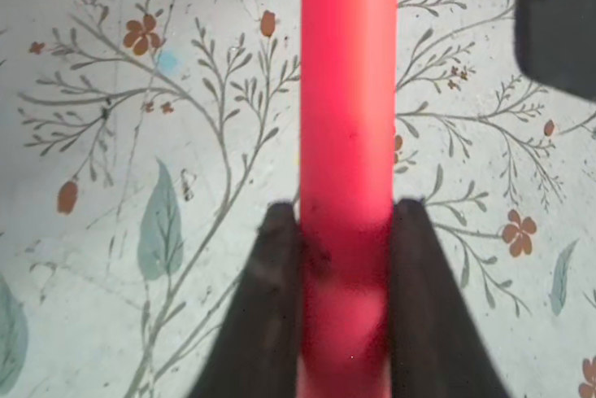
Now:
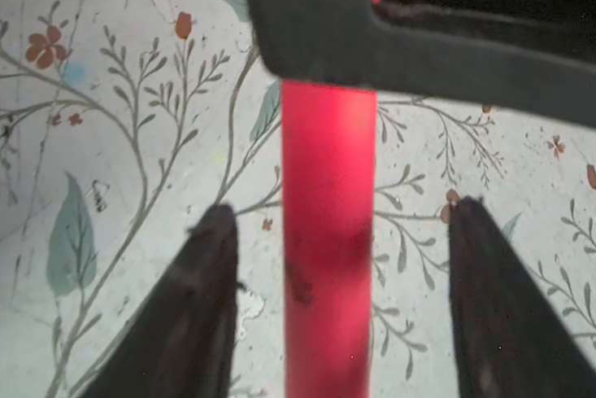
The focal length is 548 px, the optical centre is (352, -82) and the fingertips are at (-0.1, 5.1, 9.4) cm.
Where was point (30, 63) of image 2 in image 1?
[127, 49]
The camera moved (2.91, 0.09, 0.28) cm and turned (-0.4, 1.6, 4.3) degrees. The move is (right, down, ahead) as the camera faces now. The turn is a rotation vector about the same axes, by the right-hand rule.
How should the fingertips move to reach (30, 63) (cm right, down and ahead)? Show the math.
Same point in image 1: (127, 49)
Lens distortion: small
With the camera's turn undone = (127, 49) rotated by (0.4, -1.6, -4.3) degrees = (120, 64)
Parallax in x = 120 − 30 = 90 px
Pixels from centre = 120 − 352 = -232 px
Depth = (focal length × move right − pixels from centre × move ahead) ÷ parallax = (548 × 2.91 − (-232) × 0.28) ÷ 90 = (1594.68 − (-64.96)) ÷ 90 = 1659.64 ÷ 90 = 18.4 cm
Right of the camera ≈ -10.7 cm
Down from the camera ≈ 4.6 cm
From the fingertips = (right, down, depth) − fingertips = (-10.7, 4.6, 18.4) − (-0.1, 5.1, 9.4) = (-10.6, -0.5, 9.0) cm
Between the fingers? no
